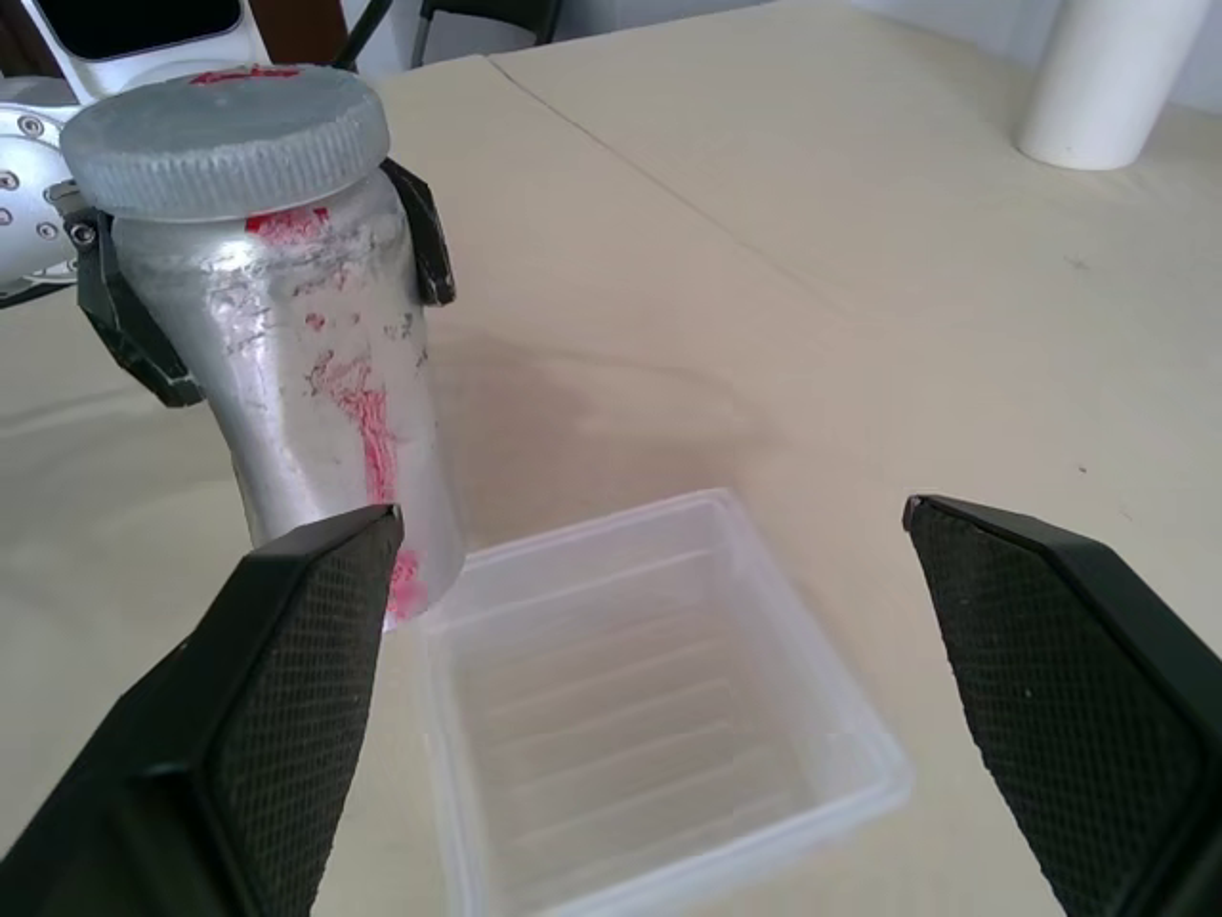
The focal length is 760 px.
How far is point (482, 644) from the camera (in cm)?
24.4
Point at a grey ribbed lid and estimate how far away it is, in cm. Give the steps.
Location: (243, 142)
Edges: (71, 171), (383, 117)
Size in pixels = sqrt((383 - 71)^2 + (171 - 117)^2) = 317 px
Actual size: about 5.1 cm
Depth = focal length * actual size / size in pixels = 760 * 5.1 / 317 = 12.2 cm
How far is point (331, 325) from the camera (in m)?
0.14
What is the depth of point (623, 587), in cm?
25.6
